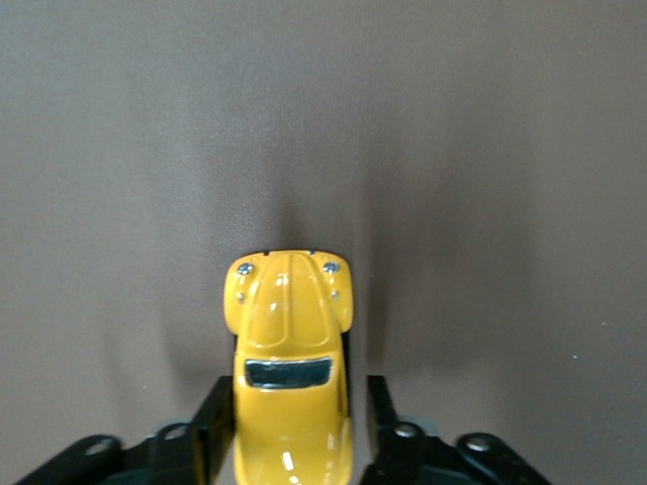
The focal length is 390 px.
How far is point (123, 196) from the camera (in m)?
0.151
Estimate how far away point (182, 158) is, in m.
0.150
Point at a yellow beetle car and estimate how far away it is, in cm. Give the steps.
Location: (288, 298)
Endpoints: (234, 367), (345, 367)
Apparent size = 345 - 234 = 111 px
Real size ≈ 3.8 cm
Distance from the camera = focal length × real size / apparent size = 390 × 3.8 / 111 = 13.4 cm
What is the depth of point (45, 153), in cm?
14.7
